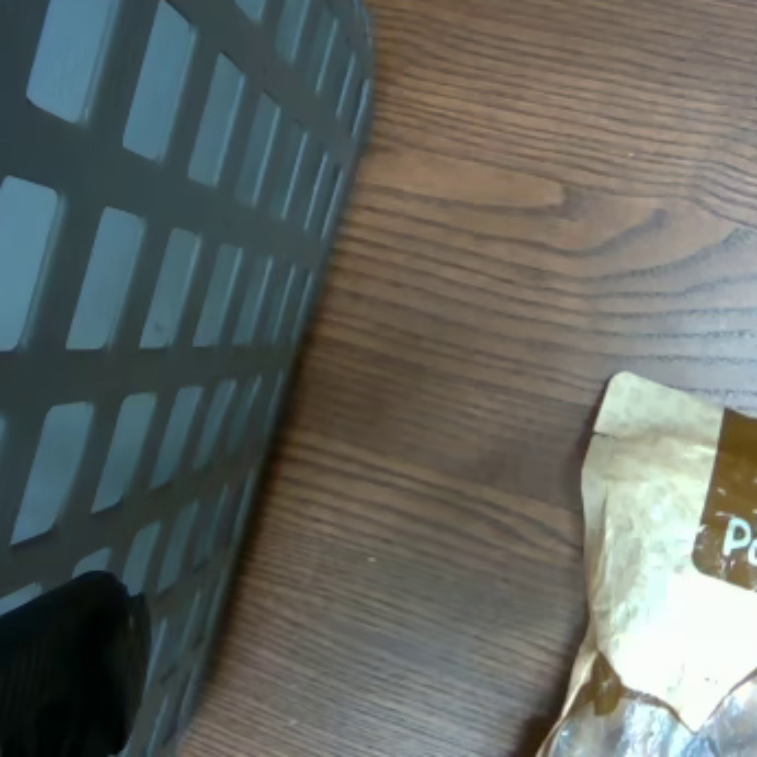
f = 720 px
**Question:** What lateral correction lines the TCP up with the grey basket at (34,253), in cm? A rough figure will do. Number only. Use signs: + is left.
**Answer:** 7

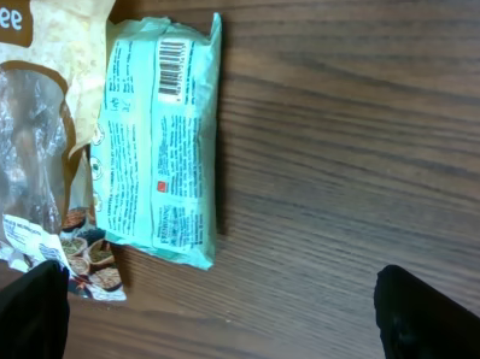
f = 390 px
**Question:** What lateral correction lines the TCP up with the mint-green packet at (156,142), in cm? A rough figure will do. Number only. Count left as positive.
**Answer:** 4

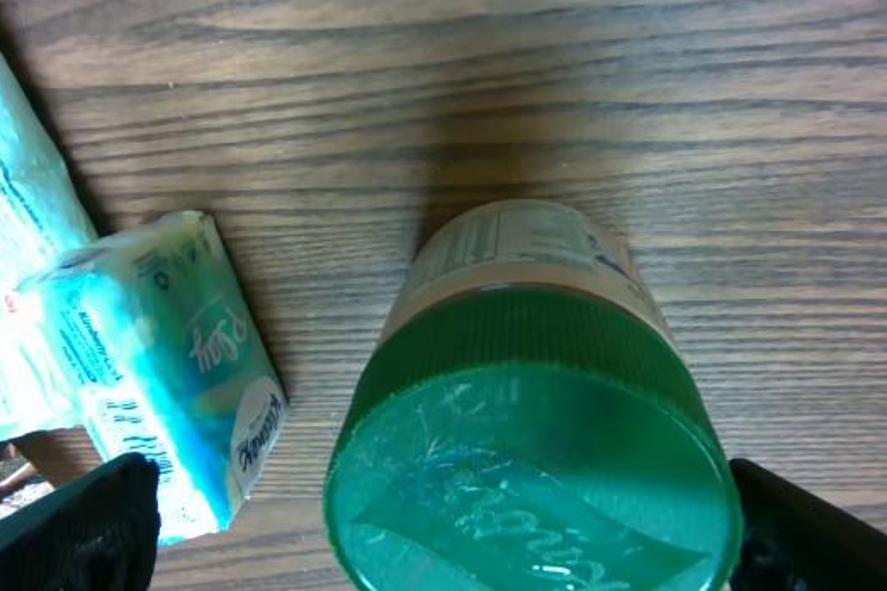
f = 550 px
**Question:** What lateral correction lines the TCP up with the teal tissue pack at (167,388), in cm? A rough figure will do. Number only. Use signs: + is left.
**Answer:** 7

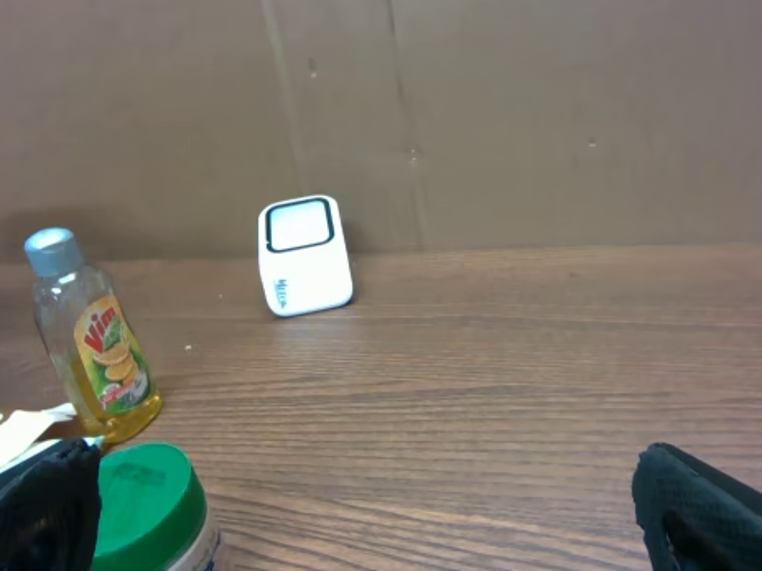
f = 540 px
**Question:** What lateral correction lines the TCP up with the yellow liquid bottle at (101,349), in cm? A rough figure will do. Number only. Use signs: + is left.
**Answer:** 20

